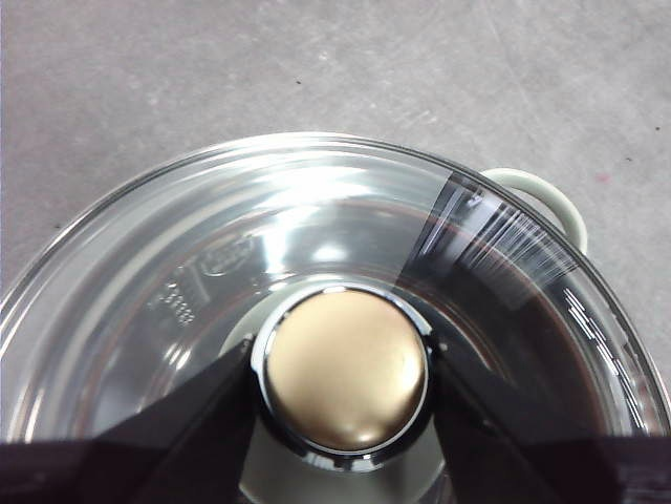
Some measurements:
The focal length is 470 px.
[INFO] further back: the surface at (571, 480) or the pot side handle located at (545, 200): the pot side handle located at (545, 200)
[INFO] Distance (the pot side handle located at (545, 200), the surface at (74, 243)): 22cm
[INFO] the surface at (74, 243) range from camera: 17cm
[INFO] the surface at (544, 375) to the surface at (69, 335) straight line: 19cm
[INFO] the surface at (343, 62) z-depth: 44cm
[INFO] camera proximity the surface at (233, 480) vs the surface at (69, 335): the surface at (233, 480)
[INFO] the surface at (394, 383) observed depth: 10cm
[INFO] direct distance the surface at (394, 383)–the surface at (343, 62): 40cm
